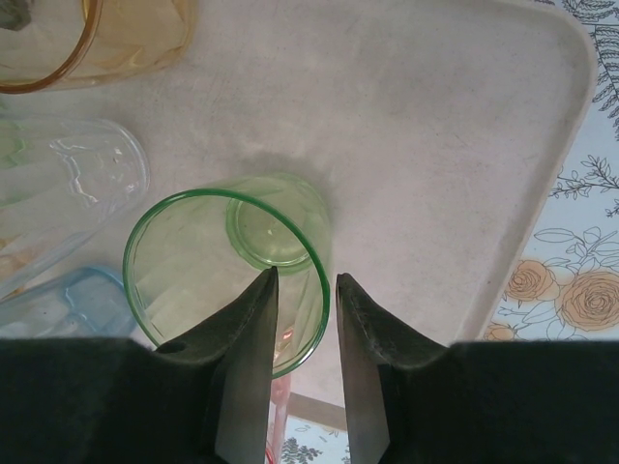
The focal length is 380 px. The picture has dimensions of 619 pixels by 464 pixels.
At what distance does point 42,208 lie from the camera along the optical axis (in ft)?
0.83

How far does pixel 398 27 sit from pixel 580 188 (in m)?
0.13

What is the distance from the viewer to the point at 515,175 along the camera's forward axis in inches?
7.86

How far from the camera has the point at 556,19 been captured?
0.575 feet

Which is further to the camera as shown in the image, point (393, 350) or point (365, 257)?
point (365, 257)

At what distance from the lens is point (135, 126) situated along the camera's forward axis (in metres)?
0.23

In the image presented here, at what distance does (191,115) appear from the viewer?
0.714ft

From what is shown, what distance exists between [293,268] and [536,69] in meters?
0.17

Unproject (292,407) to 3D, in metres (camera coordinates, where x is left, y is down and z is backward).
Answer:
(0.014, 0.130, -0.278)

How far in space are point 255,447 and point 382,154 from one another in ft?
0.52

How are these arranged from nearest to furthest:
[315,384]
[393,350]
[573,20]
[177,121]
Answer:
[393,350]
[573,20]
[177,121]
[315,384]

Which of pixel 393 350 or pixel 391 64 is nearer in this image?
pixel 393 350

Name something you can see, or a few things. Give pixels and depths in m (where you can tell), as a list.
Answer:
- tray [435,145]: 0.201 m
- green glass [208,262]

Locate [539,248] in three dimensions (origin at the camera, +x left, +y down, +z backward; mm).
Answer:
(-129, 10, -213)

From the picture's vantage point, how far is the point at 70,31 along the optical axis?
0.21 meters

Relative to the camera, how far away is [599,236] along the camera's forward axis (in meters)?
0.21

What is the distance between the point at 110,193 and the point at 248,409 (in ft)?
0.68

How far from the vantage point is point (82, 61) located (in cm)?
12.7
